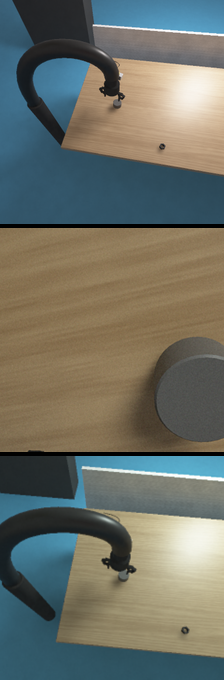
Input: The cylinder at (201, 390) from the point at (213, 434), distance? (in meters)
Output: Roughly 0.026 metres
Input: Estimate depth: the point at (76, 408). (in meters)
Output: Roughly 0.174 metres
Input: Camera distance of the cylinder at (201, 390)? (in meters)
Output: Roughly 0.126 metres
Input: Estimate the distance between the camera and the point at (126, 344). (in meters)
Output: Roughly 0.157 metres
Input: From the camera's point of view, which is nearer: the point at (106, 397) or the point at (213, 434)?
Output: The point at (213, 434)
